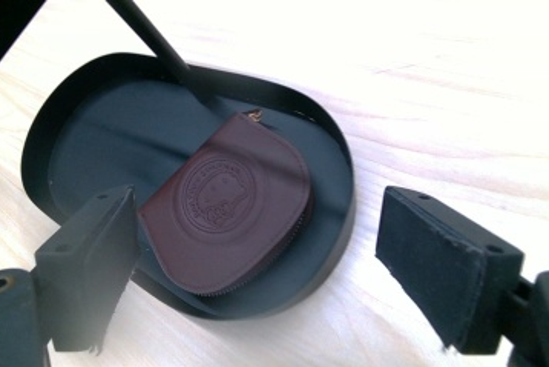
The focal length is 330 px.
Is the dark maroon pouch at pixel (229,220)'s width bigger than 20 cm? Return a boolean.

false

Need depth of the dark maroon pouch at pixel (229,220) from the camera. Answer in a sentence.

The depth is 19.1 cm.

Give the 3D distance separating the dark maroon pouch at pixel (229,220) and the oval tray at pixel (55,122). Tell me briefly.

Roughly 22.7 cm.

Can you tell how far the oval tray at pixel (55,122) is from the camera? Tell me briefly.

Somewhere near 32.1 cm.

